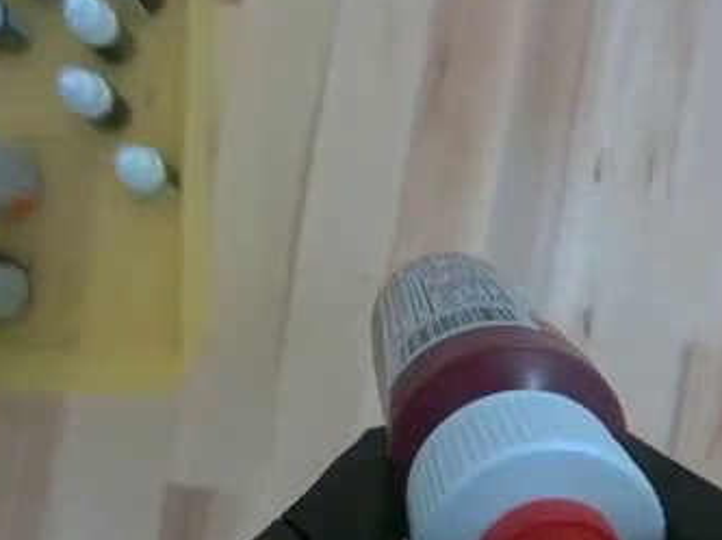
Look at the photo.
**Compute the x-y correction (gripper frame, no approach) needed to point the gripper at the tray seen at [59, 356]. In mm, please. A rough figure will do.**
183 left, 69 down

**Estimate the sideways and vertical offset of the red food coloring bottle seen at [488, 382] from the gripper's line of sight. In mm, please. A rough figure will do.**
2 left, 16 up

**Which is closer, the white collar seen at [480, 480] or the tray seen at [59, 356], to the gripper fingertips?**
white collar

